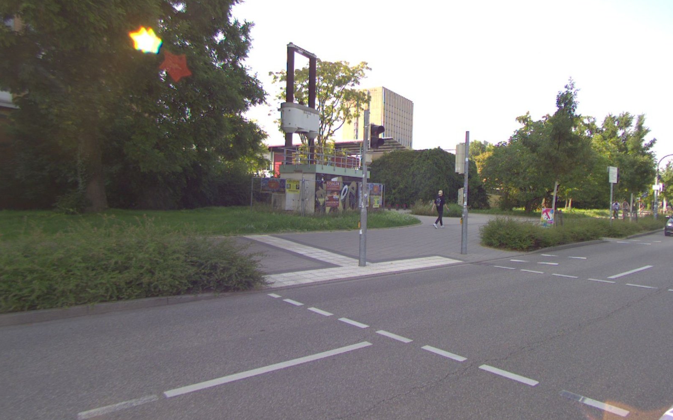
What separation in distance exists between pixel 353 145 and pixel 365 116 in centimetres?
6455

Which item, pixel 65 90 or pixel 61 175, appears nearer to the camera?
pixel 65 90

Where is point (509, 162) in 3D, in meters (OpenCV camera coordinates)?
(14.08, -3.74, 33.88)

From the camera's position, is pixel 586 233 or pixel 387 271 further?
pixel 586 233

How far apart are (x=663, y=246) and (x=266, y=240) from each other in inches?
552

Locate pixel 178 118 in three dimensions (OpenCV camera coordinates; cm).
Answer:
(-513, -288, 1368)

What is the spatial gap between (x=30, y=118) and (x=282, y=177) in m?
11.7

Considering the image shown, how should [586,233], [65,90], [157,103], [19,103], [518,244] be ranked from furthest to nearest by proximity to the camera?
[586,233], [518,244], [157,103], [19,103], [65,90]

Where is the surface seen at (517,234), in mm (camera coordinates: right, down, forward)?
(5869, 751, 13432)

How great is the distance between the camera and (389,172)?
141 feet

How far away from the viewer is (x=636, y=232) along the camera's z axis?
21.2 metres

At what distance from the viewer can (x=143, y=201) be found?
2240cm

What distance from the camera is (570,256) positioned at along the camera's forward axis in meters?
11.8

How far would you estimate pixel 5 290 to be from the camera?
5.45 m

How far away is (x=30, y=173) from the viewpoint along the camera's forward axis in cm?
1992

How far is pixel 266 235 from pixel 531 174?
2579 cm

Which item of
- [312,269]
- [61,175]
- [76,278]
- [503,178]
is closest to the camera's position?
[76,278]

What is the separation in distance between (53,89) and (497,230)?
1335 cm

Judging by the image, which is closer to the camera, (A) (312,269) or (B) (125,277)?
(B) (125,277)

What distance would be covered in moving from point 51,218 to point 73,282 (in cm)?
1138

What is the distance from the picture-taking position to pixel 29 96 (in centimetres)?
986

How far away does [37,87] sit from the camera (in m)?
9.89

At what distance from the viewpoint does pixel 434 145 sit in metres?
40.4
